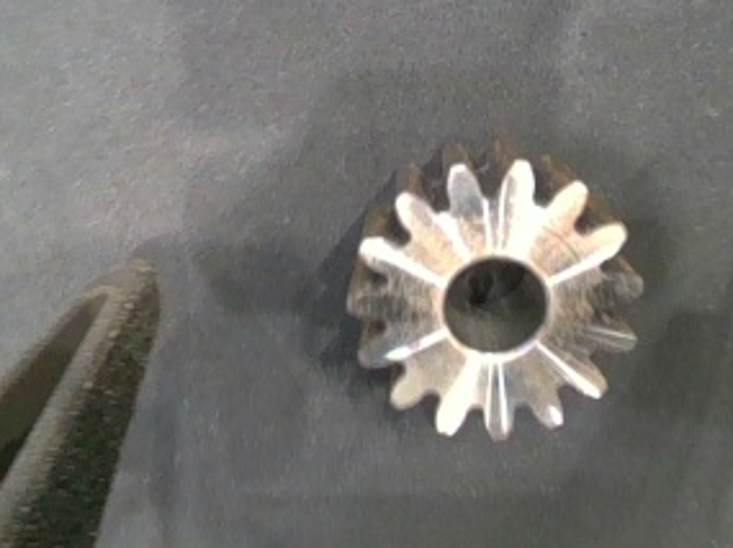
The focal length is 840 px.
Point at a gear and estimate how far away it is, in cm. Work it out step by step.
Location: (497, 281)
Endpoints: (402, 408), (585, 186)
Size in pixels = sqrt((585 - 402)^2 + (408 - 186)^2) = 288 px
Real size ≈ 4.1 cm
Distance from the camera = focal length * real size / size in pixels = 840 * 4.1 / 288 = 12.0 cm
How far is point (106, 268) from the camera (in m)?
0.15
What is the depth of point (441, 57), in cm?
13.2
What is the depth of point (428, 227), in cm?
11.6
